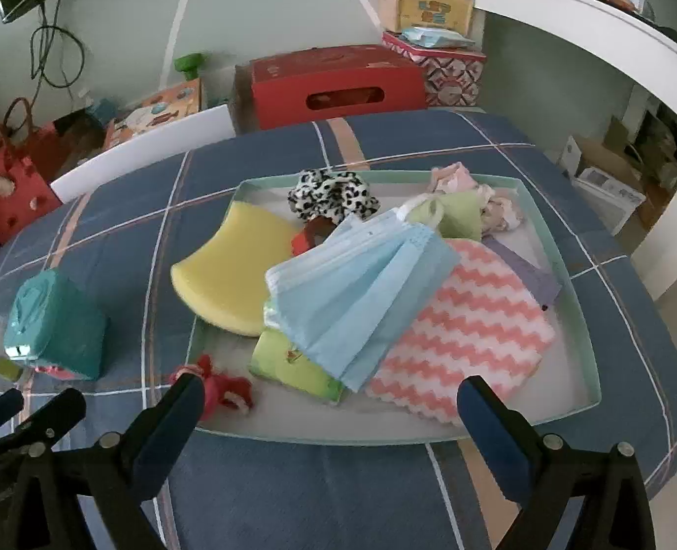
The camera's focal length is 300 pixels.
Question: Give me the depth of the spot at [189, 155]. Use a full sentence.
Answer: Seen from the camera, the spot at [189, 155] lies at a depth of 15.5 inches.

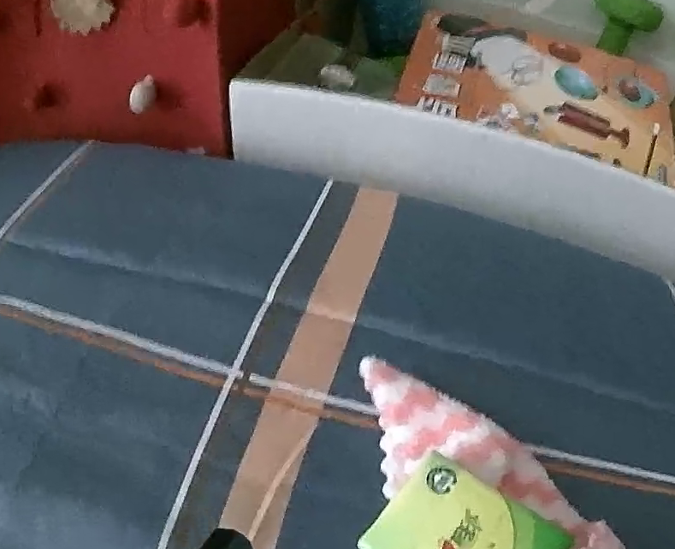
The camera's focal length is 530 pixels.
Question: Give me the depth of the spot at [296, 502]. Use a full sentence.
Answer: Seen from the camera, the spot at [296, 502] lies at a depth of 8.0 inches.

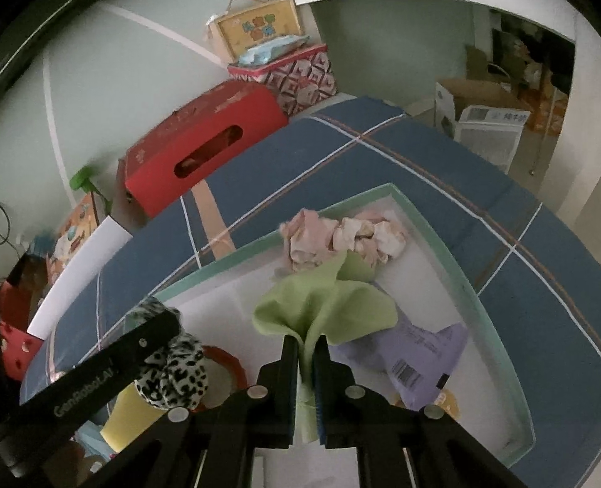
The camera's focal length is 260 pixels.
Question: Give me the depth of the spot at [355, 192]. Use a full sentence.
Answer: Seen from the camera, the spot at [355, 192] lies at a depth of 9.7 inches.

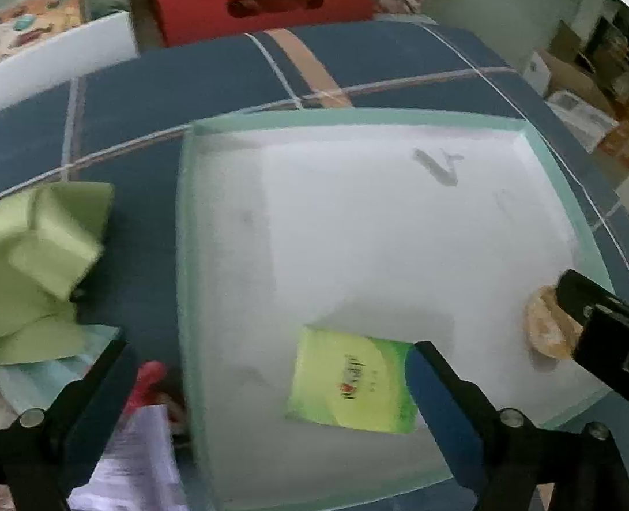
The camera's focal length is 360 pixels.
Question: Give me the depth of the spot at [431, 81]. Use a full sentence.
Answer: Seen from the camera, the spot at [431, 81] lies at a depth of 12.6 inches.

